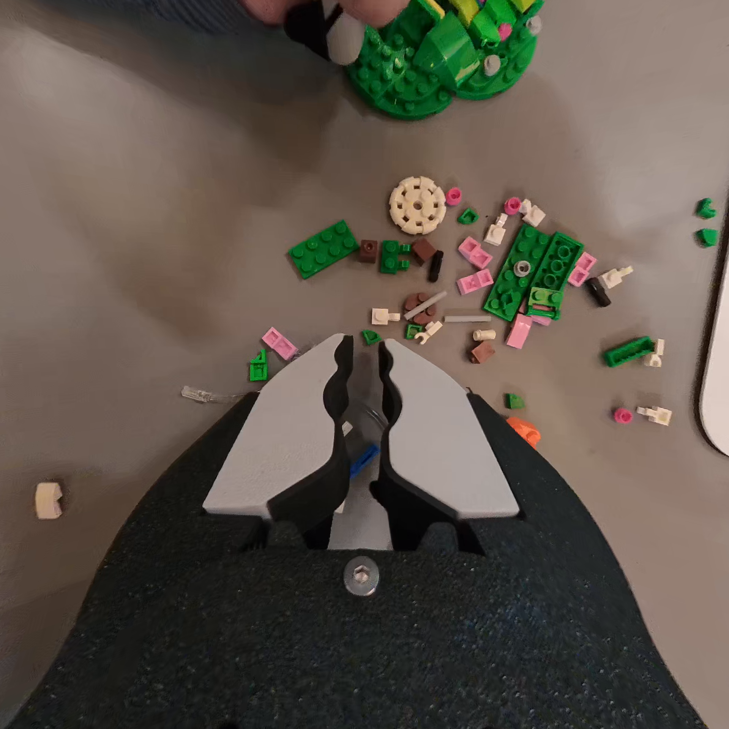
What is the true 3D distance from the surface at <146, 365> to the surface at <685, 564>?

A straight line from the surface at <146, 365> to the surface at <685, 564> would be 300 mm long.

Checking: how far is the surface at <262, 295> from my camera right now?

Relative to the camera, the surface at <262, 295> sits at a depth of 154 mm.

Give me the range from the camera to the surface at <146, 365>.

In camera coordinates, the surface at <146, 365> has a depth of 151 mm.

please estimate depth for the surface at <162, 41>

The surface at <162, 41> sits 150 mm from the camera.

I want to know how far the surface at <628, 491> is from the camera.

From the lens, the surface at <628, 491> is about 162 mm away.

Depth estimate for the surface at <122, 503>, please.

The surface at <122, 503> lies at roughly 151 mm from the camera.

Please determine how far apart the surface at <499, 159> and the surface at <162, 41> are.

The distance separating the surface at <499, 159> and the surface at <162, 41> is roughly 177 mm.

